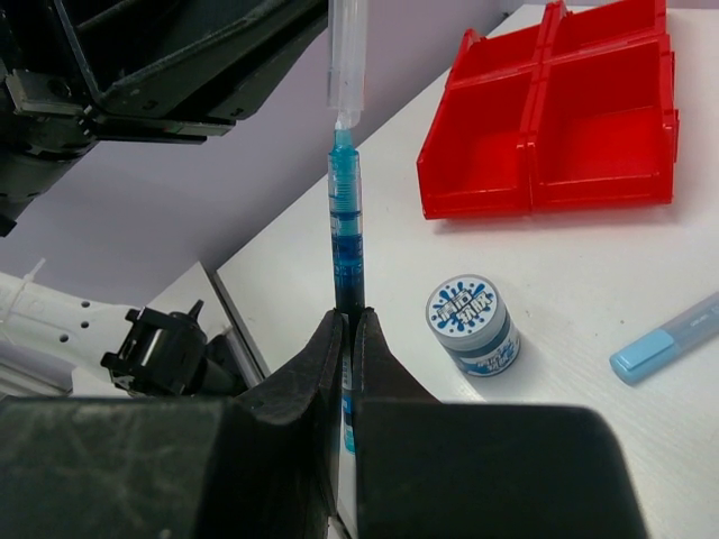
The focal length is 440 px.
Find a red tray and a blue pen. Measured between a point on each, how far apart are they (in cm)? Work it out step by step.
Red tray: pixel (557, 118), depth ≈ 50.1 cm
Blue pen: pixel (685, 331), depth ≈ 32.6 cm
Difference across the image ≈ 21.9 cm
Depth difference = 50.1 - 32.6 = 17.5 cm
Straight-line distance = sqrt(difference across the image^2 + depth difference^2) = sqrt(21.9^2 + 17.5^2) = 28.0 cm
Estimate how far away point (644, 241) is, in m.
0.395
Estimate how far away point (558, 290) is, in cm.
40.6
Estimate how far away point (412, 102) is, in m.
0.733
